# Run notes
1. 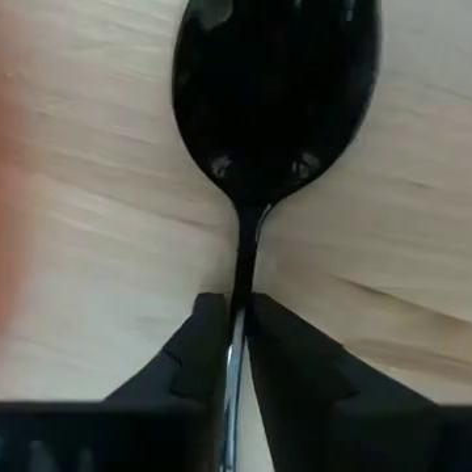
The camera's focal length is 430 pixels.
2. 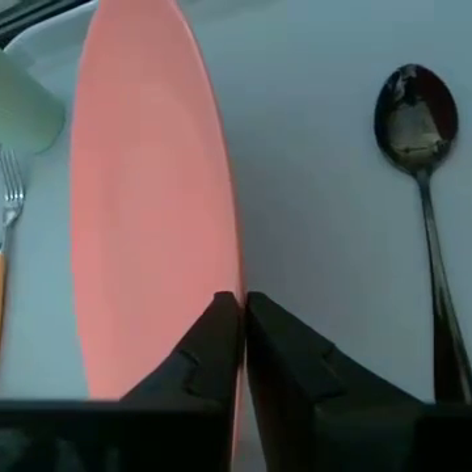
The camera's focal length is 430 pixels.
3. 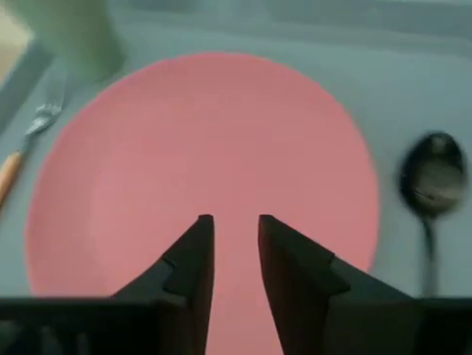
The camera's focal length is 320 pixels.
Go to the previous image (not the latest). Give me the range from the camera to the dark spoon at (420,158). 8.3 inches.
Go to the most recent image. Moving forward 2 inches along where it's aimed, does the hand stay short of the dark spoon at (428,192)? Yes.
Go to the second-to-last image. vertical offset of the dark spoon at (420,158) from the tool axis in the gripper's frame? Up by 0.7 inches.
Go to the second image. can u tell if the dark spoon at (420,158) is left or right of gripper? Right.
